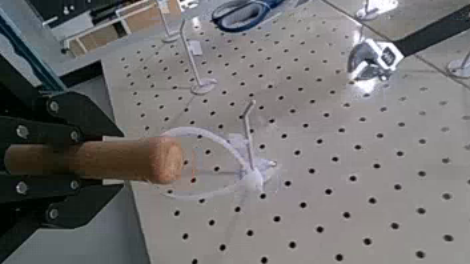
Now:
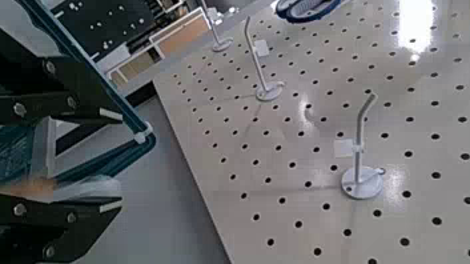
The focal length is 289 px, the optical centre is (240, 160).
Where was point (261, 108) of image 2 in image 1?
[193, 100]
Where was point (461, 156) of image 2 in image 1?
[332, 159]
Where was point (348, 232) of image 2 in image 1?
[238, 209]
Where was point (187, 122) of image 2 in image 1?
[126, 103]
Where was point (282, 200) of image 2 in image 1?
[193, 180]
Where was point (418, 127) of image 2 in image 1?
[310, 132]
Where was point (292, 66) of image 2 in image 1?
[227, 66]
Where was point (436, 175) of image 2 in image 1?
[311, 171]
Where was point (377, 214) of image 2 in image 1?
[262, 196]
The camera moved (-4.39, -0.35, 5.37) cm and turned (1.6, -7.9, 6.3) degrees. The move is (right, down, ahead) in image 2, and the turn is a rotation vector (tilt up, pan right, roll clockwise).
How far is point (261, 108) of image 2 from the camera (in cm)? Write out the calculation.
In image 1: (193, 100)
Lens distortion: small
With the camera's turn undone = (193, 100) rotated by (-1.6, 7.9, -6.3) degrees = (228, 112)
Shift in x = 228 - 261 = -33 px
Pixels from centre = 228 - 240 = -12 px
Depth = (focal length × move right - pixels from centre × move ahead) / shift = (289 × (-4.39) - (-12) × 5.37) / (-33) = (-1268.71 - (-64.44)) / (-33) = -1204.27 / (-33) = 36.5 cm
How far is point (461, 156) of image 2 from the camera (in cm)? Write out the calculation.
In image 1: (332, 159)
Lens distortion: small
With the camera's turn undone = (332, 159) rotated by (-1.6, 7.9, -6.3) degrees = (378, 154)
Shift in x = 378 - 461 = -83 px
Pixels from centre = 378 - 240 = 138 px
Depth = (focal length × move right - pixels from centre × move ahead) / shift = (289 × (-4.39) - 138 × 5.37) / (-83) = (-1268.71 - 741.06) / (-83) = -2009.77 / (-83) = 24.2 cm
